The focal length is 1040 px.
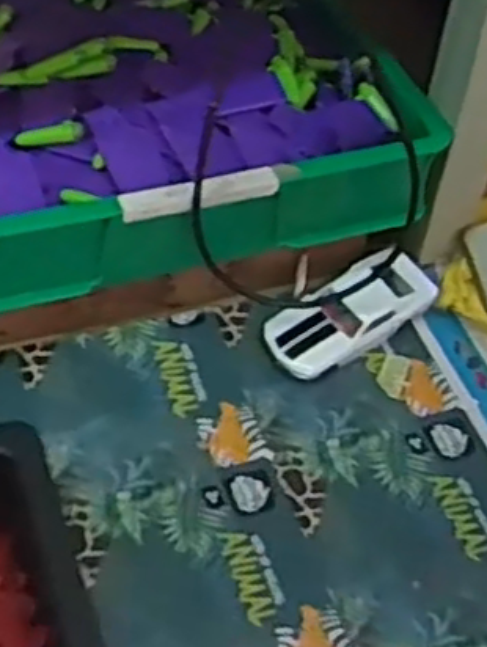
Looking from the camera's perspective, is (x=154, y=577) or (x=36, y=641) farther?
(x=154, y=577)

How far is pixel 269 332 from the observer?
2.391ft

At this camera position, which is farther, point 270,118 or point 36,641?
point 270,118

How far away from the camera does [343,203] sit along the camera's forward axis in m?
0.677

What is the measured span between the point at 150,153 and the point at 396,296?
0.666ft

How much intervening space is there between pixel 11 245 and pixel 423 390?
0.983 feet

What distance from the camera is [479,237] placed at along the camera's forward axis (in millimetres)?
769

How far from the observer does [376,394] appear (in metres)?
0.728

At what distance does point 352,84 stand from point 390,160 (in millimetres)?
102

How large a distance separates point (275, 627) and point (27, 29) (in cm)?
44.2

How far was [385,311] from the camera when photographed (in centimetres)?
73.3

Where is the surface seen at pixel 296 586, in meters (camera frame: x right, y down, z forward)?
(0.030, 0.152, 0.628)

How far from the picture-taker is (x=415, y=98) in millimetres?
706

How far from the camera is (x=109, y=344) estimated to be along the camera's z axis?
0.717 metres

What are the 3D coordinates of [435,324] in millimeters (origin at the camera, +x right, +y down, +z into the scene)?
(142, 0, 775)

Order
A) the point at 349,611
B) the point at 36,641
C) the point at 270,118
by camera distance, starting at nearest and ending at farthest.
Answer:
the point at 36,641
the point at 349,611
the point at 270,118

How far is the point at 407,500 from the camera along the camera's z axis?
66.8 cm

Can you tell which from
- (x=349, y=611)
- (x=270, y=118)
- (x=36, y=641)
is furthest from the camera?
(x=270, y=118)

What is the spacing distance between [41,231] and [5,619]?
212 millimetres

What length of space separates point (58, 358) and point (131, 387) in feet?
0.174

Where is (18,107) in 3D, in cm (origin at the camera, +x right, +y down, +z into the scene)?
(-15.5, -14.8, 69.7)

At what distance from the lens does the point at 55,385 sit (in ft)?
2.276

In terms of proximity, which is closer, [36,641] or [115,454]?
[36,641]
